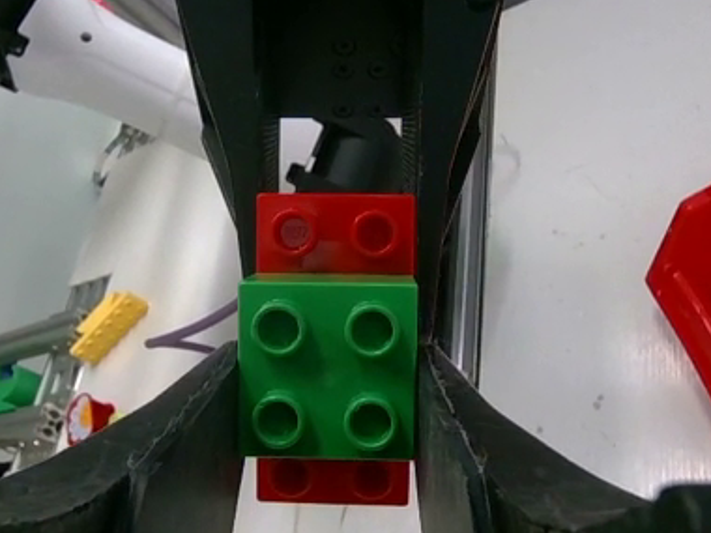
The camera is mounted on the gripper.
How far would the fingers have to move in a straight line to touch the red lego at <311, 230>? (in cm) 2.5 cm away.
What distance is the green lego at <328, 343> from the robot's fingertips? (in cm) It's 1.5 cm.
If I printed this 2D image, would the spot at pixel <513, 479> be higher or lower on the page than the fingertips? In the 2D image, the spot at pixel <513, 479> appears lower than the fingertips.
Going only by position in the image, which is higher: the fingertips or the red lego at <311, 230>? In the image, the red lego at <311, 230> appears higher than the fingertips.
